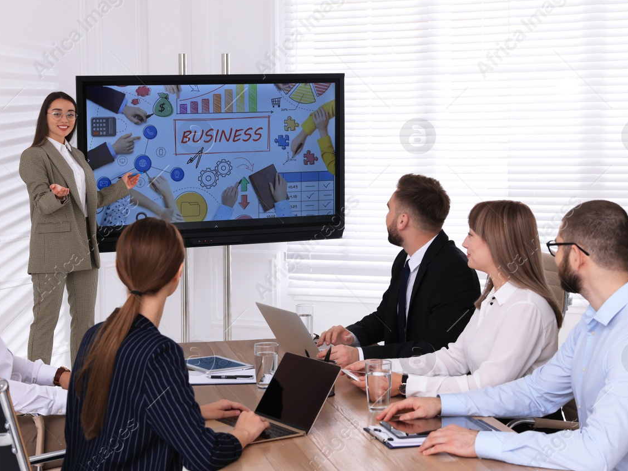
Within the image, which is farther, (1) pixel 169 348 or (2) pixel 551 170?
(2) pixel 551 170

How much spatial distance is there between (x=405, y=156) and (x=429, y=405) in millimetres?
3654

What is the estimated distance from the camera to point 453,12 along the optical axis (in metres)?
5.33

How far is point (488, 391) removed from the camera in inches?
82.9

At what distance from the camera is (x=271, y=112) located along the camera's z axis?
182 inches

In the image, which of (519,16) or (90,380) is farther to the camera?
(519,16)

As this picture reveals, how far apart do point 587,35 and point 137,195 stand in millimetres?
3150

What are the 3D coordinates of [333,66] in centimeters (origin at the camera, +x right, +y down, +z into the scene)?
(14, -124, 557)

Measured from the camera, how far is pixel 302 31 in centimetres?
558

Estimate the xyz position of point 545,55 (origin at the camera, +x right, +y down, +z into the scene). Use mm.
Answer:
(1577, -1227, 5152)

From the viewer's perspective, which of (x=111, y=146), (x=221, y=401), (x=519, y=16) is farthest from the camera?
(x=519, y=16)

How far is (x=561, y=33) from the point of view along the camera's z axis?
16.8ft

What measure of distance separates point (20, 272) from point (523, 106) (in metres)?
3.49

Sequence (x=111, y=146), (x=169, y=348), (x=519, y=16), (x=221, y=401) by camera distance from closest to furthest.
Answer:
(x=169, y=348), (x=221, y=401), (x=111, y=146), (x=519, y=16)

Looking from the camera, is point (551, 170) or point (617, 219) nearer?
point (617, 219)

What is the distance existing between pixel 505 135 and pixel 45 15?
10.4ft

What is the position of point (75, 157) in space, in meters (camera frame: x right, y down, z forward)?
(-1.38, -0.45, 4.33)

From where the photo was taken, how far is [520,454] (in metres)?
1.63

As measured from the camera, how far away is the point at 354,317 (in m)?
5.59

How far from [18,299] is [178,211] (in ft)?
3.72

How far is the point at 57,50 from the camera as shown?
4.93 meters

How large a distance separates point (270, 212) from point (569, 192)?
6.85 feet

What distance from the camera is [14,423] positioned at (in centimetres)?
163
